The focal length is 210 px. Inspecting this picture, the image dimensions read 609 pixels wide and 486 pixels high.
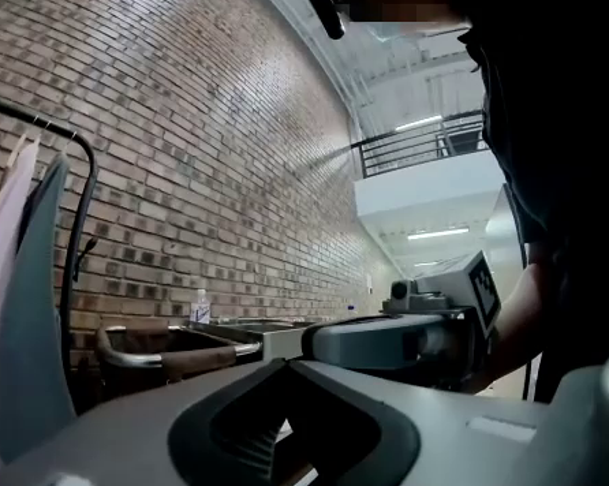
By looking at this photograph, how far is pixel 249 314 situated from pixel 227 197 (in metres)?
0.626

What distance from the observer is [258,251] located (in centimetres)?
115.4

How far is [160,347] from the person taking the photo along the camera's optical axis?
1.840 ft

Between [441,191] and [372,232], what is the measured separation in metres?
1.442

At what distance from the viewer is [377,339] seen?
0.408 feet

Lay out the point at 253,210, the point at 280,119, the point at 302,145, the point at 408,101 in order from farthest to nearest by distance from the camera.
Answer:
the point at 408,101 → the point at 302,145 → the point at 280,119 → the point at 253,210

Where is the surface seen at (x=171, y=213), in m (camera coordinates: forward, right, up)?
(0.737, -0.534, 0.129)

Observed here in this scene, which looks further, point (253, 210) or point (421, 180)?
point (421, 180)

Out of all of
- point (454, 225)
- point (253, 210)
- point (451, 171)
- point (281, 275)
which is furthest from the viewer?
point (454, 225)

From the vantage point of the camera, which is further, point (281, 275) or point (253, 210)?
point (281, 275)

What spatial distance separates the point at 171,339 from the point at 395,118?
5.529 m

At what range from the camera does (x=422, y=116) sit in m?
4.119

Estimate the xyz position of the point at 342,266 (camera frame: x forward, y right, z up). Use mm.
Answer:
(2279, 421, -263)

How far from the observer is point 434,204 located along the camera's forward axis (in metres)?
2.682

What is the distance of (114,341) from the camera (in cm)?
43.8

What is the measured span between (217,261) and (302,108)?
1983 millimetres

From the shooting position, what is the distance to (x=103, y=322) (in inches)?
17.55

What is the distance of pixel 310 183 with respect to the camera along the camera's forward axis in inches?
74.54

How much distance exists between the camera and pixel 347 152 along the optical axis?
330.3cm

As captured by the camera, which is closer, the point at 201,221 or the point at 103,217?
the point at 103,217

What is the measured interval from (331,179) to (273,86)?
115.7 cm

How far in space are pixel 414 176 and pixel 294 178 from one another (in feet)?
6.821

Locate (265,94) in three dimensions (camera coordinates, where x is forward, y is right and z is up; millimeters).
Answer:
(1494, -293, 1220)
